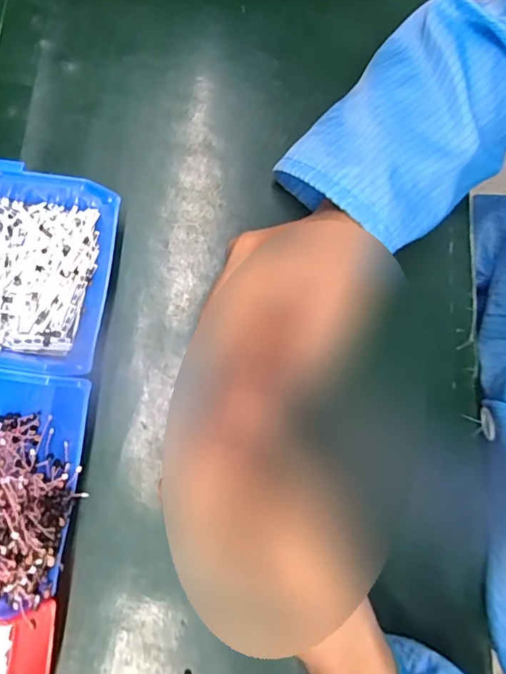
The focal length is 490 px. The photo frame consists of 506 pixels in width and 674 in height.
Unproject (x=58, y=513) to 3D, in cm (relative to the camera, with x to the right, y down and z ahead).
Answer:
(-11.3, 9.6, 29.9)

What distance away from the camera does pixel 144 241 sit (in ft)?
1.181

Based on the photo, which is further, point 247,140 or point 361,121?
point 247,140

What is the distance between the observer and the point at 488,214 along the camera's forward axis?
1.602 feet

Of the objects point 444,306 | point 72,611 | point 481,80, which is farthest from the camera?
point 444,306

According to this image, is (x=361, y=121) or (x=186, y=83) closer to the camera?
(x=361, y=121)

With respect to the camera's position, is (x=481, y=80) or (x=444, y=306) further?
(x=444, y=306)

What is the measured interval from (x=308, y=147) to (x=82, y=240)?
173 millimetres

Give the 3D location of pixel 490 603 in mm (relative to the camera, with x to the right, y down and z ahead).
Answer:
(141, 154, 371)

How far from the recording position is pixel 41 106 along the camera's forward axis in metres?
0.345

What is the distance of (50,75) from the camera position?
0.346 meters

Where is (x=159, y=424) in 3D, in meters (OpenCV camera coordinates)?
(-0.068, 0.057, 0.360)

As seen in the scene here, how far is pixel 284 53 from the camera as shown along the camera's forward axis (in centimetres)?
37.0

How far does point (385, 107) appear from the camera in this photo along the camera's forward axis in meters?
0.320

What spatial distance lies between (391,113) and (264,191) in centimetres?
10.6

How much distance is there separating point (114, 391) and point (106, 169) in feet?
0.550

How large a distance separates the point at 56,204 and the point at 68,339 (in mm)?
97

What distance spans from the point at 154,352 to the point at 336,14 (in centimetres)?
31.7

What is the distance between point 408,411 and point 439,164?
0.620ft

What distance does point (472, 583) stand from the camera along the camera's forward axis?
0.386 m

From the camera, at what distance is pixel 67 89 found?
348 millimetres

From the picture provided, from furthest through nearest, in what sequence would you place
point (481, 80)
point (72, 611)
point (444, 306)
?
point (444, 306), point (72, 611), point (481, 80)

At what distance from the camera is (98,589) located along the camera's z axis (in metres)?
0.353
